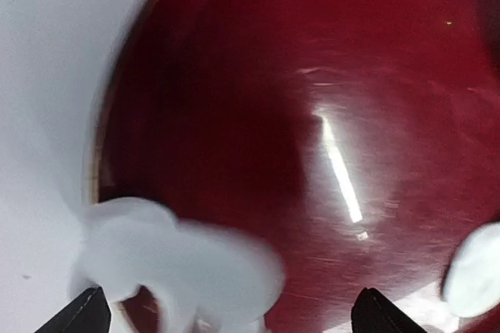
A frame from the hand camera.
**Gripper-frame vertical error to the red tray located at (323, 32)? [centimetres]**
The up/down offset of the red tray located at (323, 32) from the tool axis, in the gripper's own frame, is 7.1 cm up.

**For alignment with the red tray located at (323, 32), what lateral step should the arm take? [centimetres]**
Roughly 3.1 cm right for the red tray located at (323, 32).

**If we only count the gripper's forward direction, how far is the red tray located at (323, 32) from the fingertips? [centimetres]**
Roughly 5.6 cm ahead of the tips.

